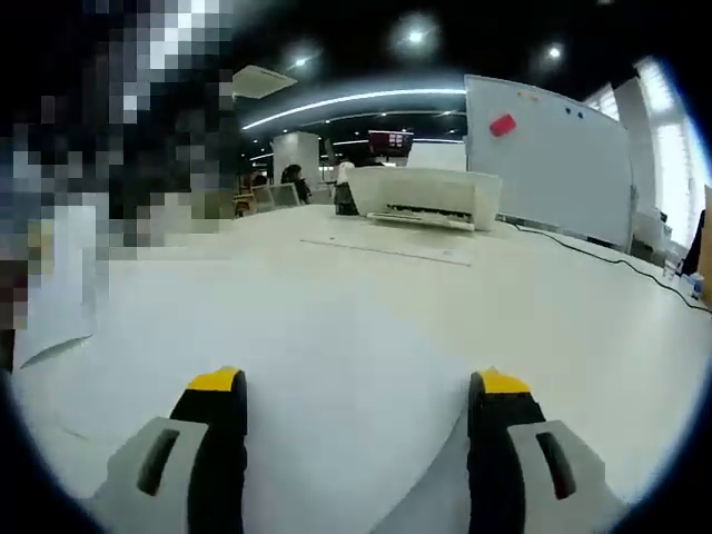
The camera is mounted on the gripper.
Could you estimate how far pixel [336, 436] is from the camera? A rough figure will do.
It's roughly 9 centimeters from the lens.
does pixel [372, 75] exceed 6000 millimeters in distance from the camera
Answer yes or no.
No
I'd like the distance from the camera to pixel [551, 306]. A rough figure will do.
Pixel [551, 306] sits about 18 centimeters away.
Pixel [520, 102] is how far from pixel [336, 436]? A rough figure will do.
Estimated: 110 centimeters.
